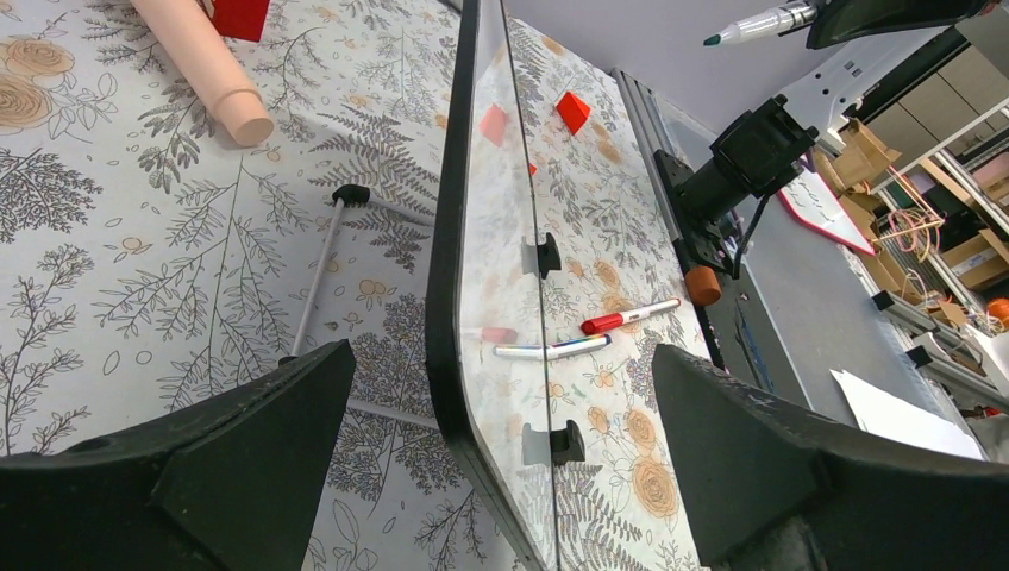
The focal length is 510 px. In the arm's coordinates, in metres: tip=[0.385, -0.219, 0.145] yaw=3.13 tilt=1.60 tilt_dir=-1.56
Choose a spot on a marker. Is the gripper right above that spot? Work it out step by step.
Marker: pixel (600, 324)
Spot straight below the gripper: (358, 498)
Error right in the picture ≈ 0.157 m
Error up in the picture ≈ 0.158 m
Picture right, in the arm's axes = (cos(yaw), sin(yaw)) = (cos(3.13), sin(3.13)) = (-1.000, 0.012)
Picture up, in the arm's axes = (-sin(yaw), cos(yaw)) = (-0.012, -1.000)
Move = error right × picture right + error up × picture up = 0.157 × (-1.000, 0.012) + 0.158 × (-0.012, -1.000) = (-0.159, -0.156) m
Goal = tip + move = (0.385, -0.219) + (-0.159, -0.156) = (0.226, -0.375) m
Distance to move = √((-0.159)² + (-0.156)²) = 0.223 m
Lined up (within 0.02 m)? 0.223 ≥ 0.02, so no
